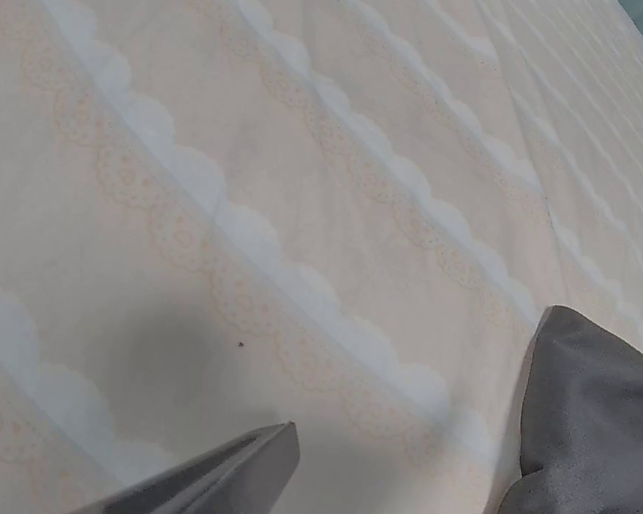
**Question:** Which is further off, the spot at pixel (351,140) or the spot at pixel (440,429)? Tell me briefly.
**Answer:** The spot at pixel (351,140), I'd say.

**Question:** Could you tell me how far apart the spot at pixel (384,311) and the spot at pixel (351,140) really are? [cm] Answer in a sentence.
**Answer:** It's about 7.8 centimeters.

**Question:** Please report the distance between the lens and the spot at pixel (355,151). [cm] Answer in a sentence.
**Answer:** That's 16.9 centimeters.

